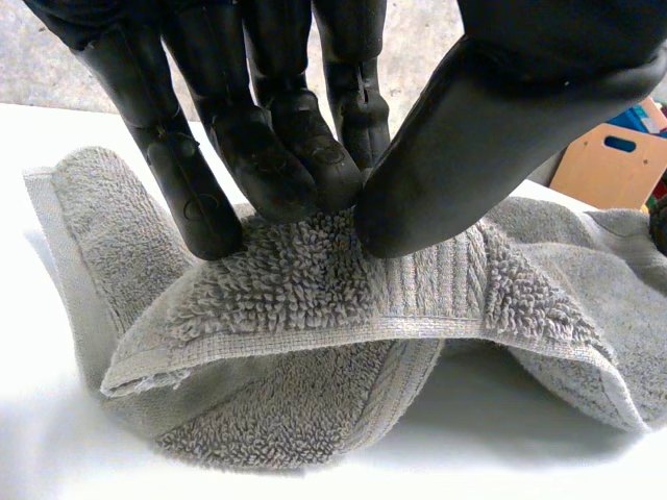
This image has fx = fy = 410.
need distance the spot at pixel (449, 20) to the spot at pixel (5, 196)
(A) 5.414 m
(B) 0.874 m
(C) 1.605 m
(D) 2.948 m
(B) 0.874 m
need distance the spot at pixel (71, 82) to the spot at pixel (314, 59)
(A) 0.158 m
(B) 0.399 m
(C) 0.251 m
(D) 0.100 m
(B) 0.399 m
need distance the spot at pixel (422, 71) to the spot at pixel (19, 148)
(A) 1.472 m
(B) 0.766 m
(B) 0.766 m
